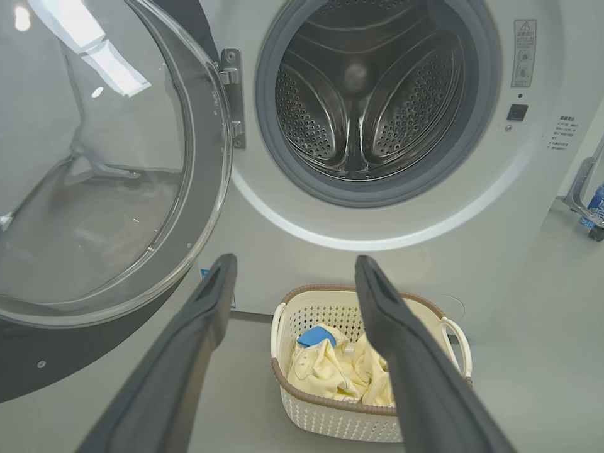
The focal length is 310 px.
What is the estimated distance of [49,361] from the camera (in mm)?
284

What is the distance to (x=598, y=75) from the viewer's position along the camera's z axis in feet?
1.188

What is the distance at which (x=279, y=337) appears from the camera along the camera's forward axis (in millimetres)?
484

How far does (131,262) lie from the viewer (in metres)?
0.337

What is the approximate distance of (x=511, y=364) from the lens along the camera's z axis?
0.609 m

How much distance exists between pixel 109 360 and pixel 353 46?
0.679 metres

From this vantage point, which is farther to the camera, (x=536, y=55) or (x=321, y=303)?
(x=321, y=303)

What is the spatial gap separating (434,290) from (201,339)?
56.7cm

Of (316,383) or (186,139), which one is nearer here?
(186,139)

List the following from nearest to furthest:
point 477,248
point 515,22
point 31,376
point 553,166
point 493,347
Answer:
point 31,376, point 515,22, point 553,166, point 477,248, point 493,347

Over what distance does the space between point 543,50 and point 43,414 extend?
0.897 m

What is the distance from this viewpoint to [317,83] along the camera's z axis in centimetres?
44.7

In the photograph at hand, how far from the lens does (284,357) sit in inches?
19.88

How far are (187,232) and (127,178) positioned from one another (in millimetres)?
81

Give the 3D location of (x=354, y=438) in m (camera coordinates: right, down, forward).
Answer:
(0.075, 0.302, 0.447)

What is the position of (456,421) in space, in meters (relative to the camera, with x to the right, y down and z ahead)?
(0.028, 0.035, 0.056)

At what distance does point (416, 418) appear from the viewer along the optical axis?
0.062 meters

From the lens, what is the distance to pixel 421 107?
45.6 cm

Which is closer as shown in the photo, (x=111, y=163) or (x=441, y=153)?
(x=111, y=163)

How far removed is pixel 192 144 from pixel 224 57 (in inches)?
5.90

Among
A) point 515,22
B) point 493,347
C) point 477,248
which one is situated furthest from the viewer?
point 493,347

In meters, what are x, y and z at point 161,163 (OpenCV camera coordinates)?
(-0.150, -0.067, 0.325)
